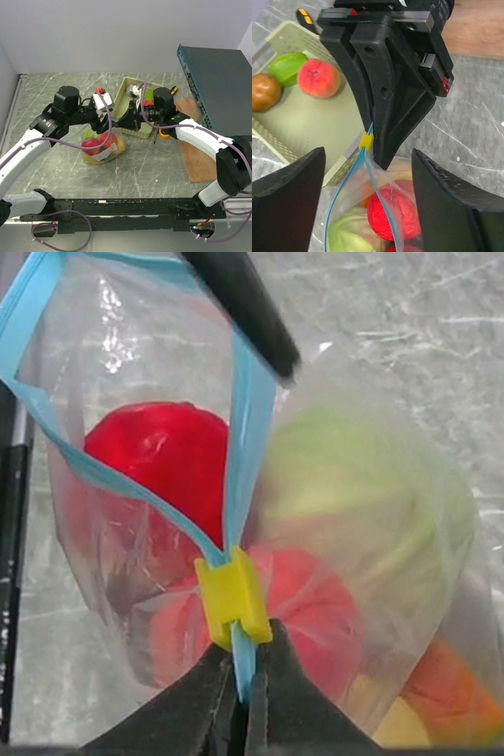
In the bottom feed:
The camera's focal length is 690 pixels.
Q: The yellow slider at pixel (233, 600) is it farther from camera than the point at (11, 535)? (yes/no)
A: no
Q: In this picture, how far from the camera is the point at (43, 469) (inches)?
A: 20.0 inches
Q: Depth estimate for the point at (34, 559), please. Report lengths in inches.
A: 18.4 inches
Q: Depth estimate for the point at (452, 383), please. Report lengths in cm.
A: 41.9 centimeters
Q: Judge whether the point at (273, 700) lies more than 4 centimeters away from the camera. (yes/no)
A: yes
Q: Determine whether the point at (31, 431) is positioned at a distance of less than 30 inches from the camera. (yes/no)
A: yes
